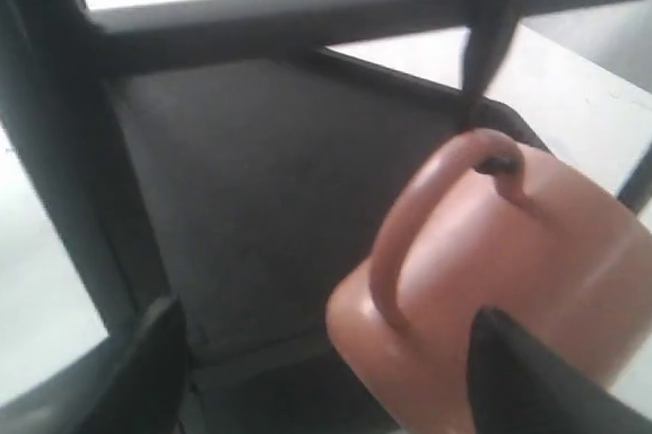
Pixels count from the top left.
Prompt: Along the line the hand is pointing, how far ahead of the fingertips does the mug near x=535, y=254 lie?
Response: 4.8 centimetres

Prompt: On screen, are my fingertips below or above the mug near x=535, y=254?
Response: below

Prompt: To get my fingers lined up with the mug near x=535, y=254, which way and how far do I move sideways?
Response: right 6.0 centimetres

